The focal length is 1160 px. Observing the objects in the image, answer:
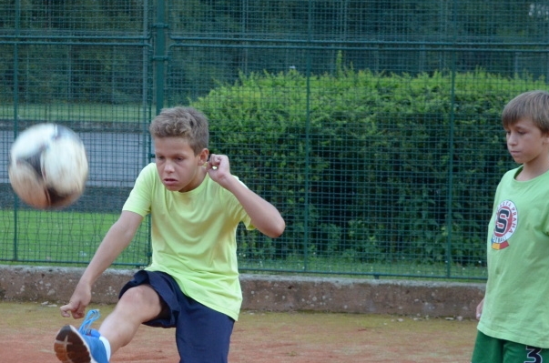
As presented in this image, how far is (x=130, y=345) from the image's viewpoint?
9026mm

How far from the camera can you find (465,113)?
11616mm

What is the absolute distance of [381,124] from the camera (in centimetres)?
1173

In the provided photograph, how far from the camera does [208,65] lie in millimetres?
11049

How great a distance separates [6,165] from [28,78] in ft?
2.87

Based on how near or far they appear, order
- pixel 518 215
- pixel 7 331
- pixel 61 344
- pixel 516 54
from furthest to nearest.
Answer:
pixel 516 54 > pixel 7 331 > pixel 518 215 > pixel 61 344

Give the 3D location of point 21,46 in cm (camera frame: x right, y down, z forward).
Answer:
(-243, -130, 1104)

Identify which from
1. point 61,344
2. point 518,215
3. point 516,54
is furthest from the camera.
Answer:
point 516,54

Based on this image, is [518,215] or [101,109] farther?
[101,109]

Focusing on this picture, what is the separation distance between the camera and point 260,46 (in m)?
10.8

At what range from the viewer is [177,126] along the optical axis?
14.9 feet

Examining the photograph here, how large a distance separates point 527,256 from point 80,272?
21.5 ft

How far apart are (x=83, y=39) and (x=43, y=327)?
2911 mm

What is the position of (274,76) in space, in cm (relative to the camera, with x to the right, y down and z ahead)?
(-1, -102, 1145)

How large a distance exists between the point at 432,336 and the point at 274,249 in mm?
1980

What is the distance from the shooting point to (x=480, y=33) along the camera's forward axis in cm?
1126

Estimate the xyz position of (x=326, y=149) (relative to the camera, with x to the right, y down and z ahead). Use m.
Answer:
(0.51, -0.31, 11.61)

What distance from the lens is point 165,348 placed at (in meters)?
8.93

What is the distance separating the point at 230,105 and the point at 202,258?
278 inches

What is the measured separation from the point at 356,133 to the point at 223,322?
7.18 meters

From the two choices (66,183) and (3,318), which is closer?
(66,183)

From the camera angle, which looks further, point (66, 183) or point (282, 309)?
point (282, 309)

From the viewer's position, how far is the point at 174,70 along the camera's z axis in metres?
11.0
